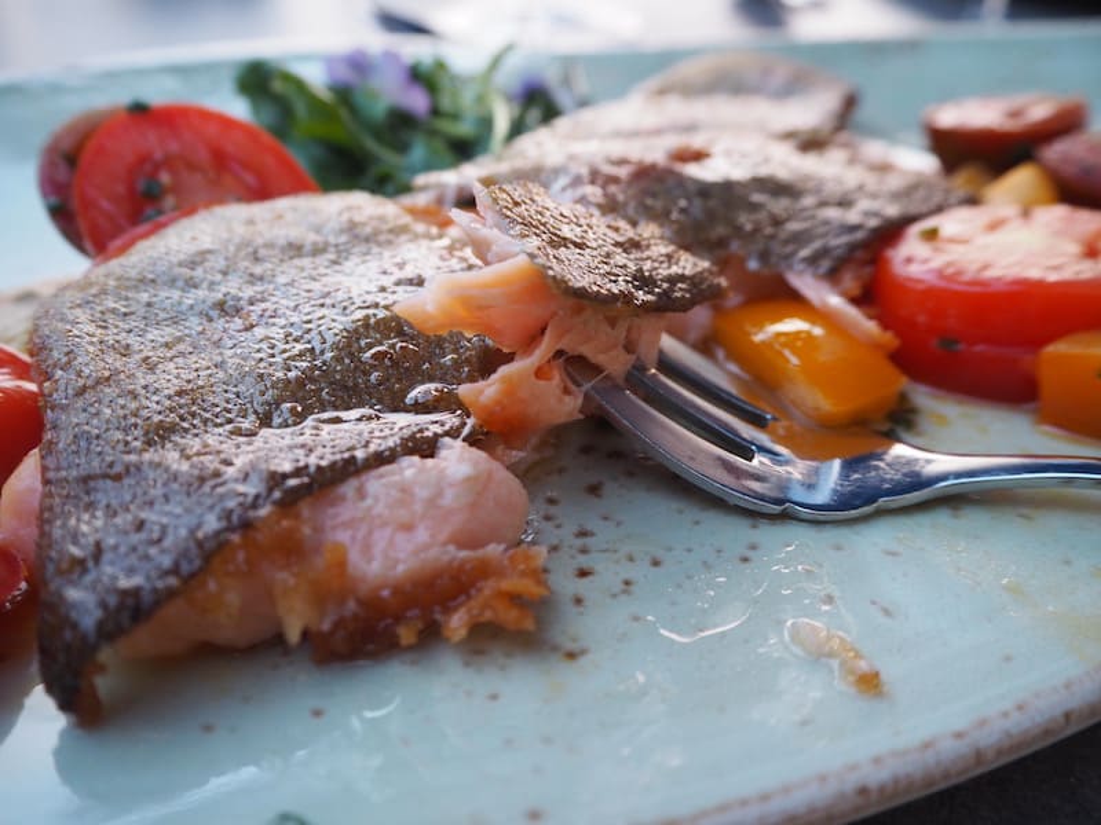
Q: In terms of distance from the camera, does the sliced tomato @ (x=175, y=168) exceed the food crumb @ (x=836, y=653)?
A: Yep.
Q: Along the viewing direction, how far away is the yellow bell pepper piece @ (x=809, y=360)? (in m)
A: About 0.259 m.
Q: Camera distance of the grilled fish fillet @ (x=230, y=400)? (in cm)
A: About 21.9 cm.
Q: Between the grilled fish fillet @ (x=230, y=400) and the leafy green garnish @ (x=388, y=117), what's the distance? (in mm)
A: About 190 mm.
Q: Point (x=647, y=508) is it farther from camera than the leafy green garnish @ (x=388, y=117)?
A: Nope.
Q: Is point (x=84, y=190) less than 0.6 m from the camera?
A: Yep.
